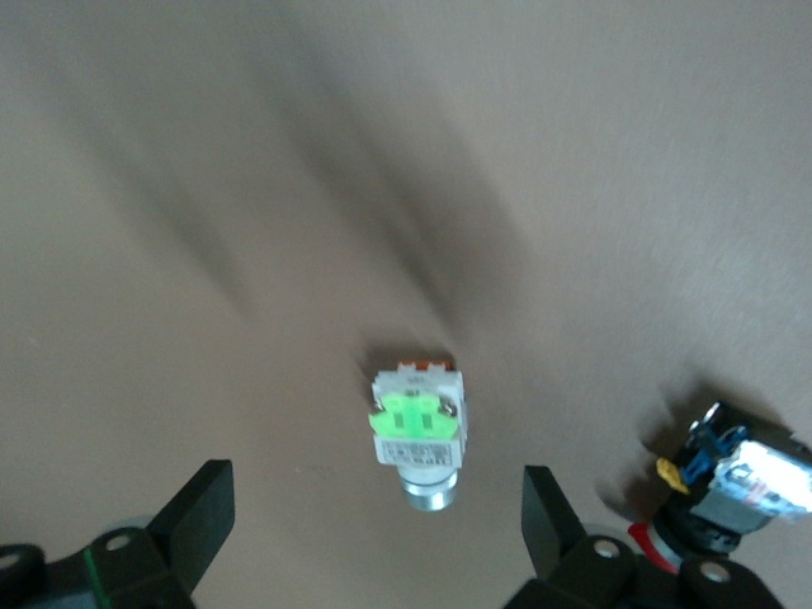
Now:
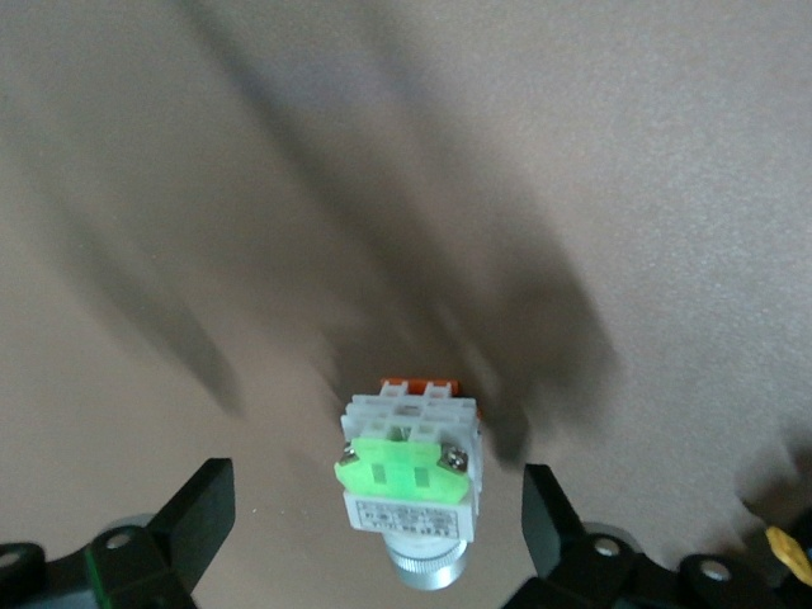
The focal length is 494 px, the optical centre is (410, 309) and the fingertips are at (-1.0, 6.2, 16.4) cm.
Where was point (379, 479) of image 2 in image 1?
[398, 424]
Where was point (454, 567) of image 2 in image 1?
[448, 491]
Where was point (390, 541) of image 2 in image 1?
[403, 472]
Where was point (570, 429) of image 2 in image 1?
[526, 394]
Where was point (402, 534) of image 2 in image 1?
[413, 465]
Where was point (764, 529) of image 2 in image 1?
[656, 460]
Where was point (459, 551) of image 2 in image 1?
[452, 479]
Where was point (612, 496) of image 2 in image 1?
[556, 443]
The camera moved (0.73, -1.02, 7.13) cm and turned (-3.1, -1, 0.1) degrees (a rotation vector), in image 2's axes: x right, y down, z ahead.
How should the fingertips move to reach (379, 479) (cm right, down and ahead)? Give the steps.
In image 1: (398, 424)
Lens distortion: small
Corrected for the turn = (398, 424) rotated by (3.1, 1, -0.1) degrees = (407, 396)
Parallax in y = 396 - 479 = -83 px
Pixels from centre = 396 - 309 = 87 px
Depth = (focal length × move down - pixels from centre × move ahead) / parallax = (494 × (-1.02) - 87 × 7.13) / (-83) = (-503.88 - 620.31) / (-83) = -1124.19 / (-83) = 13.5 cm
Right of the camera = (x - centre x) × depth / focal length = (379 - 410) × 13.5 / 494 = -0.8 cm
Down from the camera = (y - centre y) × depth / focal length = (479 - 309) × 13.5 / 494 = 4.6 cm
From the fingertips = (right, down, depth) - fingertips = (-0.8, 4.6, 13.5) - (-1.0, 6.2, 16.4) = (0.2, -1.6, -2.9) cm
Between the fingers? maybe
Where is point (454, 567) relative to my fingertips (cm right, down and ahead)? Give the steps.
In image 1: (448, 491)
Lens distortion: small
Corrected for the turn = (448, 491) rotated by (3.1, 1, -0.1) degrees = (456, 461)
Parallax in y = 461 - 567 = -106 px
Pixels from centre = 461 - 309 = 152 px
Depth = (focal length × move down - pixels from centre × move ahead) / parallax = (494 × (-1.02) - 152 × 7.13) / (-106) = (-503.88 - 1083.76) / (-106) = -1587.64 / (-106) = 15.0 cm
Right of the camera = (x - centre x) × depth / focal length = (454 - 410) × 15.0 / 494 = 1.3 cm
Down from the camera = (y - centre y) × depth / focal length = (567 - 309) × 15.0 / 494 = 7.8 cm
From the fingertips = (right, down, depth) - fingertips = (1.3, 7.8, 15.0) - (-1.0, 6.2, 16.4) = (2.3, 1.6, -1.4) cm
Between the fingers? maybe
